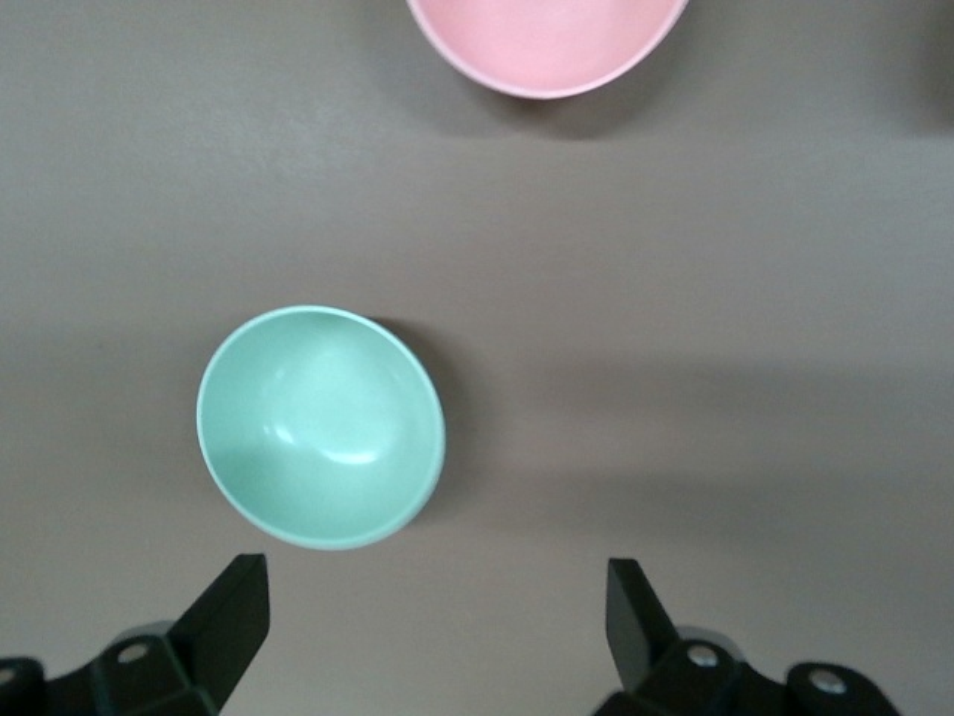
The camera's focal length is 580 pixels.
- Tell the distance of the fingers tips to the green bowl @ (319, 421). No need to be exact.
- 9 inches.
